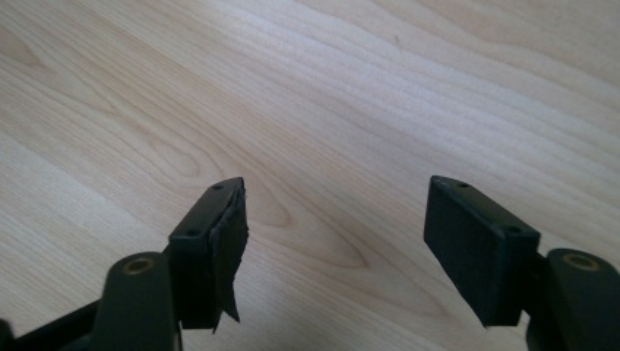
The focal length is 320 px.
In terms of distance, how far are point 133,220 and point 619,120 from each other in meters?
0.23

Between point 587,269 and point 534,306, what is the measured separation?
13 mm

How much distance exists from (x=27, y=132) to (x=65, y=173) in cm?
3.0

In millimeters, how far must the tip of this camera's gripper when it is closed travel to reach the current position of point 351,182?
35

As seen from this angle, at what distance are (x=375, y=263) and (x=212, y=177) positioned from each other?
0.08 metres

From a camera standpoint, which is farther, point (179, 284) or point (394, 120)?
point (394, 120)

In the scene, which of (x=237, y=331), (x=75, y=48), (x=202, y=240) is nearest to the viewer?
(x=202, y=240)

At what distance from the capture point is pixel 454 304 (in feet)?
0.45

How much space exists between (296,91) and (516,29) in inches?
4.28

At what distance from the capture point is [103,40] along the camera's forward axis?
0.16m

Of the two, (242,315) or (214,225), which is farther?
(242,315)

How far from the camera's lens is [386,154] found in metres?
0.15

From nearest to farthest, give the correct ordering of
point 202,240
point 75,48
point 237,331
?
point 202,240 < point 237,331 < point 75,48

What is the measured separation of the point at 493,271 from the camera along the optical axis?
0.07m

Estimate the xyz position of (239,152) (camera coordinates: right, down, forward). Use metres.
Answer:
(-0.033, -0.011, 0.151)

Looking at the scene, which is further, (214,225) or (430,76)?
(430,76)

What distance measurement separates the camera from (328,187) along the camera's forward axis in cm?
14.6

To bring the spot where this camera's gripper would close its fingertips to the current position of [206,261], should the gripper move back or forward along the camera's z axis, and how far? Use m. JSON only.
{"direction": "back", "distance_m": 0.046}

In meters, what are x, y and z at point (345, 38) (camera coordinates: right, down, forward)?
(0.018, -0.066, 0.154)

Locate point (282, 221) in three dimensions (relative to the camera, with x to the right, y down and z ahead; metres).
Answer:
(-0.012, 0.021, 0.146)

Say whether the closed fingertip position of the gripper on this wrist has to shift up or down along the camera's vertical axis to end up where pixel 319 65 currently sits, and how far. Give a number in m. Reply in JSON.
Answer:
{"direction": "up", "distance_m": 0.060}

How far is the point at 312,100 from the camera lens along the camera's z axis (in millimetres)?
152

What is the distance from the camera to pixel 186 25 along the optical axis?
160 millimetres

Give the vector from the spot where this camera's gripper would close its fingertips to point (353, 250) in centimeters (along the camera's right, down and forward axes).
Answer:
(1.1, 2.7, 3.0)

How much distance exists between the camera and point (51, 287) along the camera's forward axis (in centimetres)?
14.8

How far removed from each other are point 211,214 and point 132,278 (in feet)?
0.07

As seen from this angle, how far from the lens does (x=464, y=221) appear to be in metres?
0.08
